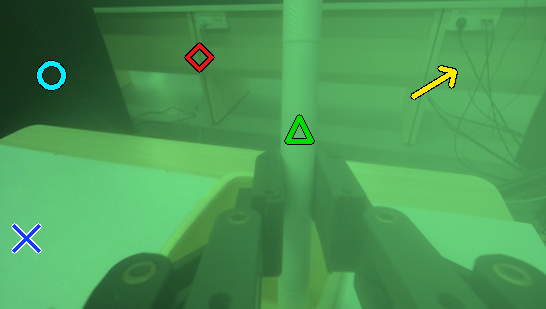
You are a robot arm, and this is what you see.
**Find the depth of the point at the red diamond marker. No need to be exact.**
The estimated depth of the point at the red diamond marker from the camera is 149cm.

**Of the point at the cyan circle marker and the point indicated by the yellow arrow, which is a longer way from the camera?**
Comparing the point indicated by the yellow arrow and the point at the cyan circle marker, the more distant object is the point indicated by the yellow arrow.

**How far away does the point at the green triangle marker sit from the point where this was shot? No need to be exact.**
From where the picture was taken, the point at the green triangle marker is about 9cm away.

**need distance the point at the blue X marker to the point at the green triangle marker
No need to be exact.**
A straight line from the point at the blue X marker to the point at the green triangle marker would be 34cm long.

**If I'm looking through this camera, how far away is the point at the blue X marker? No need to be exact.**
Relative to the camera, the point at the blue X marker sits at a depth of 29cm.

